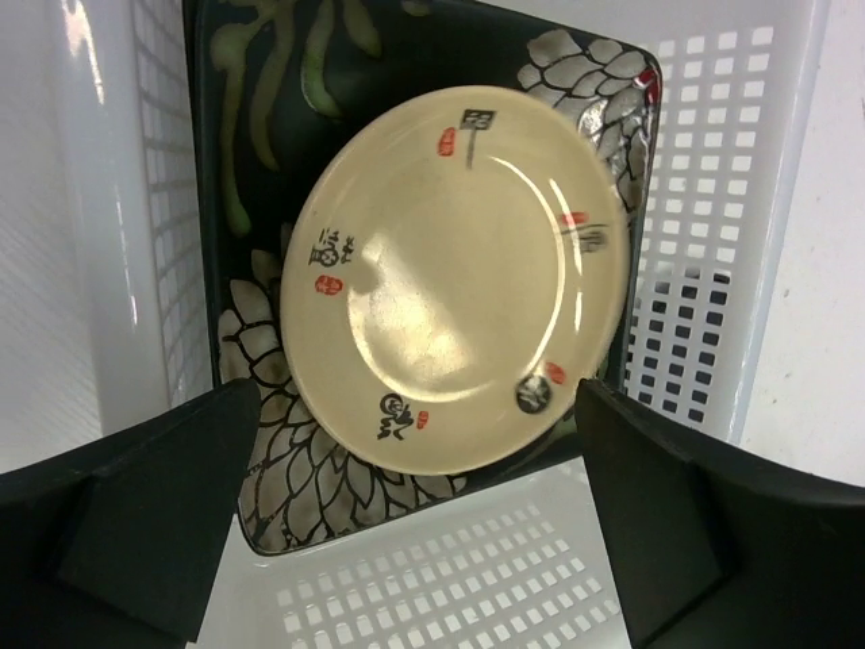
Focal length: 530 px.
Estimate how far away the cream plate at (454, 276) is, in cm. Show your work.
Physical size: about 13.8 cm
Edges: (336, 438), (570, 123)
Size in pixels = sqrt((570 - 336)^2 + (438 - 123)^2) = 392 px
Depth = focal length * physical size / size in pixels = 530 * 13.8 / 392 = 18.7 cm
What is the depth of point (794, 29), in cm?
21.0
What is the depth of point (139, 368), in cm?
12.2
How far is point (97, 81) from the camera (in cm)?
10.5
